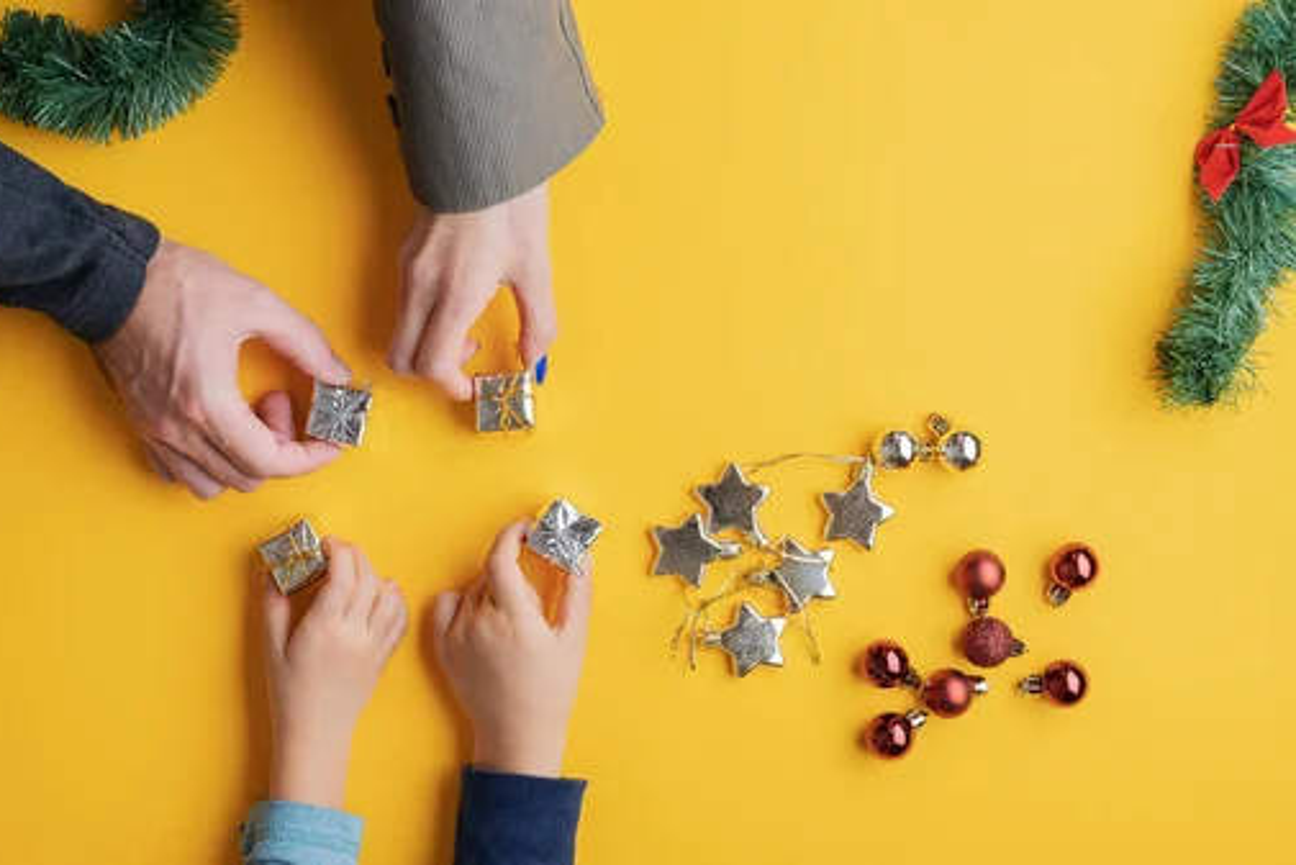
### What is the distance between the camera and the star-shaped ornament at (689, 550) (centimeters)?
98.5 centimeters

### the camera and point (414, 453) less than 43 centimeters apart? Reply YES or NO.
NO

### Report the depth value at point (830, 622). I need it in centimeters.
99.5 centimeters

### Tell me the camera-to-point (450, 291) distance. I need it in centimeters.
91.6 centimeters

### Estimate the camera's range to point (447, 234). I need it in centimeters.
91.2 centimeters

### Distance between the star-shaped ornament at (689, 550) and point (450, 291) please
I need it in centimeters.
19.0 centimeters

